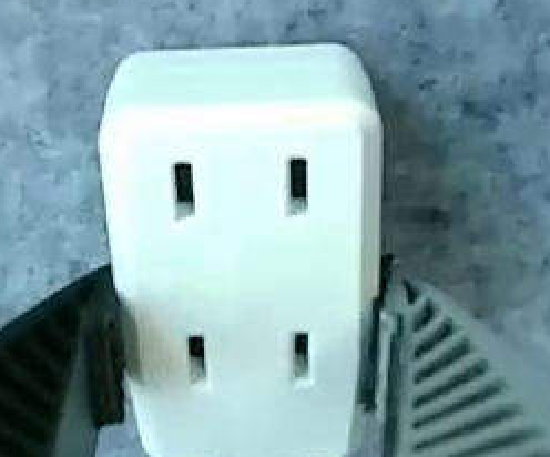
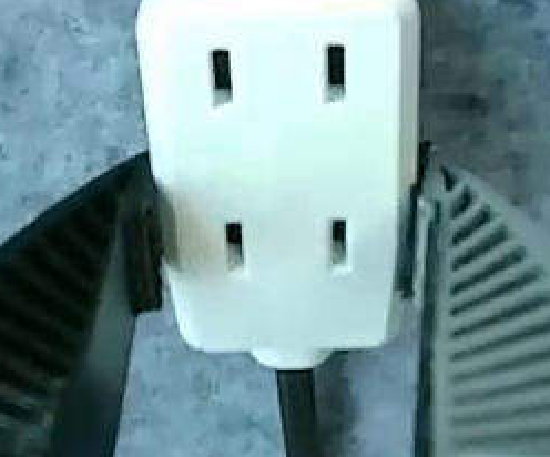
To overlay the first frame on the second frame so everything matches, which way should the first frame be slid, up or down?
up
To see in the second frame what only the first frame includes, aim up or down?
up
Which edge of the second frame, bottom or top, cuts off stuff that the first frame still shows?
top
